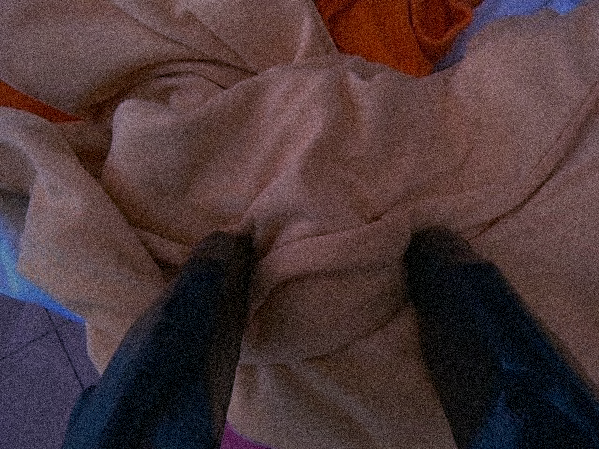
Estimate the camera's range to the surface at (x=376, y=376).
0.089 m
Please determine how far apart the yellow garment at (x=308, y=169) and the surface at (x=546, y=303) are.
0.068 m
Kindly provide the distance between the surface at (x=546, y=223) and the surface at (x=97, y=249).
0.113 m
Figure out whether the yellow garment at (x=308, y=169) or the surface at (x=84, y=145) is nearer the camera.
the yellow garment at (x=308, y=169)
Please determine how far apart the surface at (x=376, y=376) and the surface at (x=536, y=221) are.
0.059 m
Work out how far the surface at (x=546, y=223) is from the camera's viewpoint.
0.098 m
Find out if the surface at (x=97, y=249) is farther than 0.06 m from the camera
yes
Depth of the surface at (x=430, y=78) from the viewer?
0.125 m
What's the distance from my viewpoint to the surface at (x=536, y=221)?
0.099 m
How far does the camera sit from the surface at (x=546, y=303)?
0.092 m
